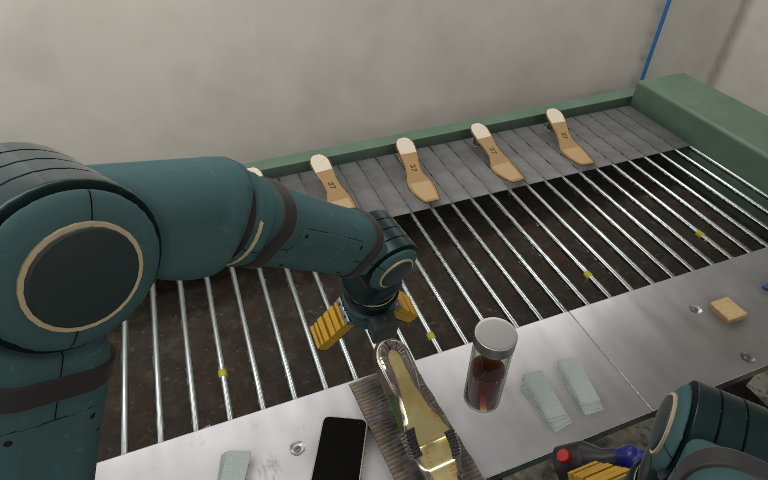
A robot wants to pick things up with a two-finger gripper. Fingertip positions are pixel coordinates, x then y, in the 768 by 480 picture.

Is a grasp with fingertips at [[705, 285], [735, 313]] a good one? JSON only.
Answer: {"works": false, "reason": "finger_hits_object"}

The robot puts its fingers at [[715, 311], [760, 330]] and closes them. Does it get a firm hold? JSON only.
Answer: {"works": false, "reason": "finger_hits_object"}

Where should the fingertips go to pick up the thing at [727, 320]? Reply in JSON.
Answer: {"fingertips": [[704, 303], [747, 323]]}

